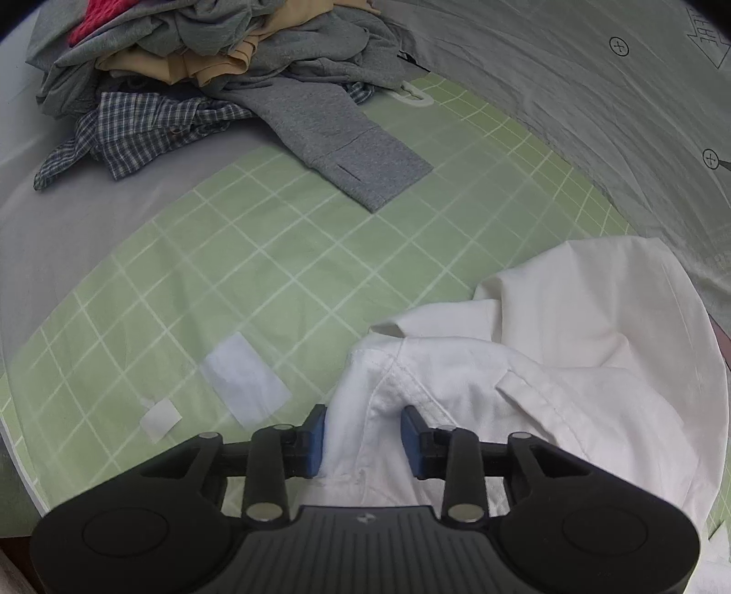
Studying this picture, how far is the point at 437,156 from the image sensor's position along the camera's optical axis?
31.6 centimetres

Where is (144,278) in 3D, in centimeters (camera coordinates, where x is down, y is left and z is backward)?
(-4.3, 16.9, -22.0)

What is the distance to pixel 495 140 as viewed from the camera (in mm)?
352

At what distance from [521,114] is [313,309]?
1.373 ft

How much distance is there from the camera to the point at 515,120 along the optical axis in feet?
1.255

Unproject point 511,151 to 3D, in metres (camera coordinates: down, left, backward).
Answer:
(-0.226, -0.183, -0.350)

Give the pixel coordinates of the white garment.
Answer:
(571, 366)

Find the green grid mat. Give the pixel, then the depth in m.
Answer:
(229,283), 0.230 m

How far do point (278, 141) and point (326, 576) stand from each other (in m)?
0.345

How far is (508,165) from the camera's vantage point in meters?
0.336

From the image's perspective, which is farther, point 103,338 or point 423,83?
point 423,83

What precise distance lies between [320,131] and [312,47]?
0.395 feet

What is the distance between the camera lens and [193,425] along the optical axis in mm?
191

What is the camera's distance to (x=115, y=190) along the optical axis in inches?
9.64

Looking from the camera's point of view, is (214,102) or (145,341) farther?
(214,102)

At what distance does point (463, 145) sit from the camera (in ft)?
1.093

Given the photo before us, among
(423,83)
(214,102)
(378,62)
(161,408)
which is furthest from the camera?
(423,83)

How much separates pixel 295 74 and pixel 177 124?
0.153 m

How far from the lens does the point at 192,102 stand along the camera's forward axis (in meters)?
0.231
